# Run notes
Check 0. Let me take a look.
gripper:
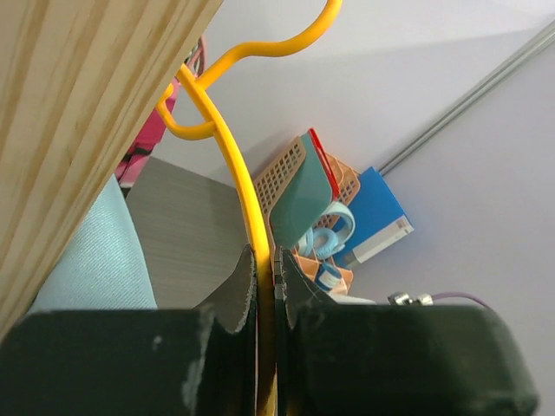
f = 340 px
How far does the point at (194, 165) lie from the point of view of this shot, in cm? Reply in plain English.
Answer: Close to 96.1cm.
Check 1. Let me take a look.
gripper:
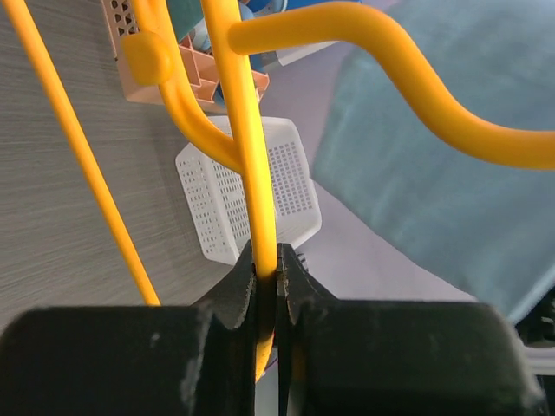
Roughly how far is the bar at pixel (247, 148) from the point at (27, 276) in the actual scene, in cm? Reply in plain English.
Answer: It comes to 40.0cm.
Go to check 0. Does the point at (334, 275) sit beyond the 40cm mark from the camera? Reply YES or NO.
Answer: YES
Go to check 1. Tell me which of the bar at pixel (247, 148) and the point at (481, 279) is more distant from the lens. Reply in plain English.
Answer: The point at (481, 279), it's more distant.
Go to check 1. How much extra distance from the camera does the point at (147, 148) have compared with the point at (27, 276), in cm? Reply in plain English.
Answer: Around 17.7cm deeper.
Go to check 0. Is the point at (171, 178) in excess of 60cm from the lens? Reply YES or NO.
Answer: YES
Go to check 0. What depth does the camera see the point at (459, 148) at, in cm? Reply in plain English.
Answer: 100.9cm from the camera.
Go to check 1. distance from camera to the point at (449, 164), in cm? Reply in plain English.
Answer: About 28.3cm.
